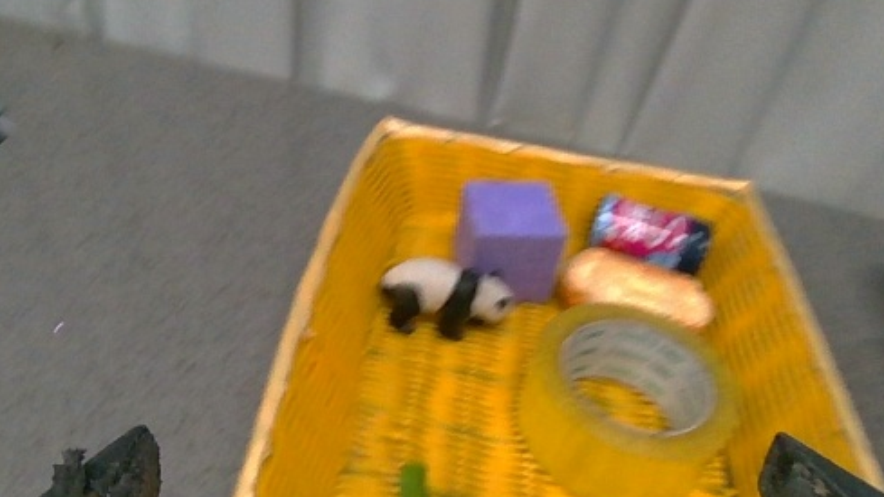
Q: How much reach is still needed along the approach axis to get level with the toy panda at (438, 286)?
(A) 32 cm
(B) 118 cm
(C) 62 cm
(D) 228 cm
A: A
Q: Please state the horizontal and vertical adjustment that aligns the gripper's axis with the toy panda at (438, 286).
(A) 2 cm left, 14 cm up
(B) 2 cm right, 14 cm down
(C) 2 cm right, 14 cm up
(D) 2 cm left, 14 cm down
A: B
